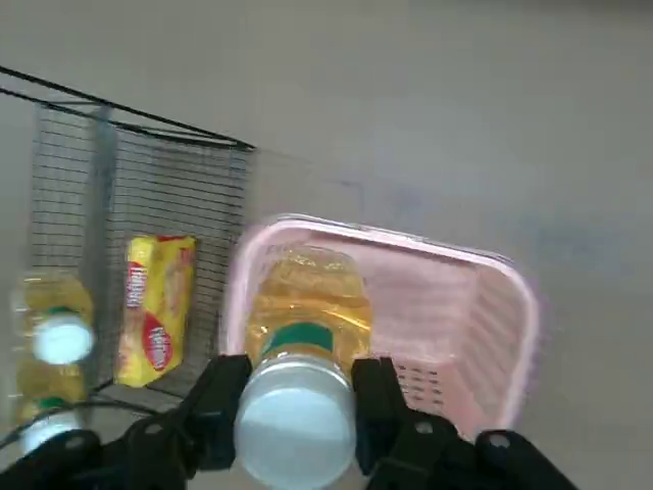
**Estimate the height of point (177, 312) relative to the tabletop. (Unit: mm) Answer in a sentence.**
Its height is 30 millimeters.

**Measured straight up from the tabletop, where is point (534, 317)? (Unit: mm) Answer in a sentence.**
It's 175 millimeters up.

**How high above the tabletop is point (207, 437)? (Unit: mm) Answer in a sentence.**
It's 447 millimeters up.

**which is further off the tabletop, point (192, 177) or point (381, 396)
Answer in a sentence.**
It's point (381, 396).

